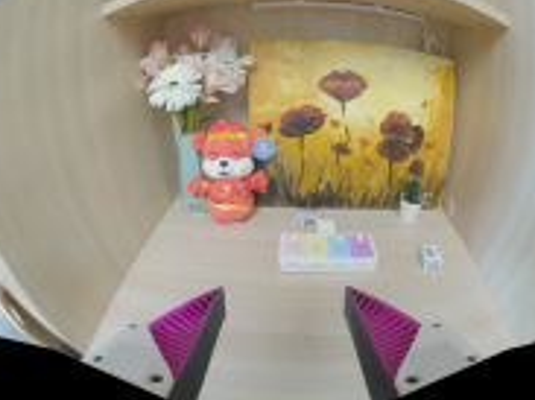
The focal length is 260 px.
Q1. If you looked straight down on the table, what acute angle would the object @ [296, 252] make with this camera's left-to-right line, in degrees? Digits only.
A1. 5

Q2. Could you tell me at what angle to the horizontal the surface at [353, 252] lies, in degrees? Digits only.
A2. 5

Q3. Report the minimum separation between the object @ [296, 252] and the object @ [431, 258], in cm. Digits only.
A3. 10

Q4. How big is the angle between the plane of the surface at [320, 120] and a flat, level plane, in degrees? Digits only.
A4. 78

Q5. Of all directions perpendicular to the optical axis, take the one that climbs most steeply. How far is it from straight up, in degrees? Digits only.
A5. 33

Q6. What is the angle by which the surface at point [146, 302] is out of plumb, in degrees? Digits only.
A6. 90

